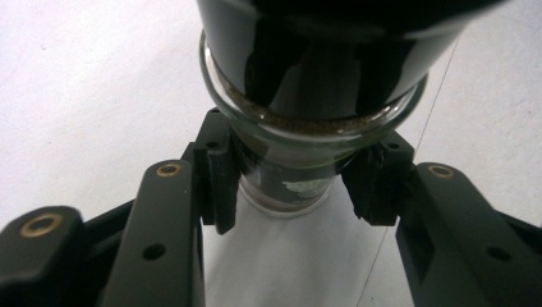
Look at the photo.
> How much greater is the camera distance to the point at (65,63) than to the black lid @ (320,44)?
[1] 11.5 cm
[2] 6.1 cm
1
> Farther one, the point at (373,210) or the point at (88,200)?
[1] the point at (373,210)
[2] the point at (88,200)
2
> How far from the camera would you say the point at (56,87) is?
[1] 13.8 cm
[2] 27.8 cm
1
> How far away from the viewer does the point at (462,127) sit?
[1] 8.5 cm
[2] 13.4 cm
2
